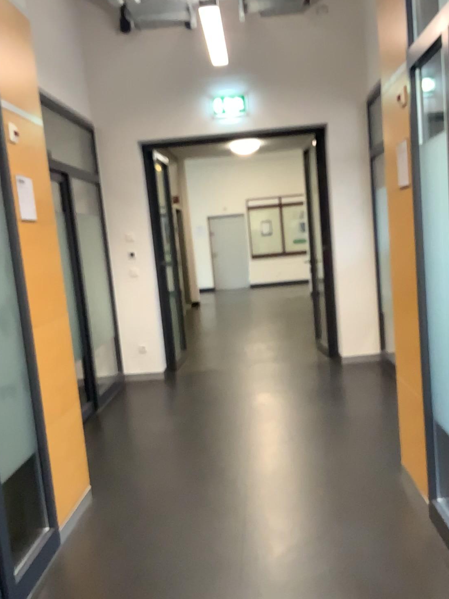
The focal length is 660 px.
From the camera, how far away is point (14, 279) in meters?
3.08

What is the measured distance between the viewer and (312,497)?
348 cm

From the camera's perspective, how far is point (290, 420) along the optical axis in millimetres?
4933

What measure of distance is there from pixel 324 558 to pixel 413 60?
6.98 ft

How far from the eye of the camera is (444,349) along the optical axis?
269 centimetres

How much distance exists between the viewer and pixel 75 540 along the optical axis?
3.26 metres

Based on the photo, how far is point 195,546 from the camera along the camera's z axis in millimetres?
3039

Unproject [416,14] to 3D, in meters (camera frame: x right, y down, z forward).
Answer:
(0.83, -1.22, 2.88)

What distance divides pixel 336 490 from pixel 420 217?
1.52 m

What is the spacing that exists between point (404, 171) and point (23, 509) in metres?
2.39

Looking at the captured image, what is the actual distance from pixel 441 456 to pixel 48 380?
1941 mm

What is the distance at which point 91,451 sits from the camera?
465 centimetres

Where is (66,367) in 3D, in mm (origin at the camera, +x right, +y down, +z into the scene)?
(-856, 372, 3603)

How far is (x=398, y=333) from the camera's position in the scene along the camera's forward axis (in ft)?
11.1

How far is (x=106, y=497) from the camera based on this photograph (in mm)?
3800

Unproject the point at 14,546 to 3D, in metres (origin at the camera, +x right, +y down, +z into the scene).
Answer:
(-0.97, 1.14, 3.04)
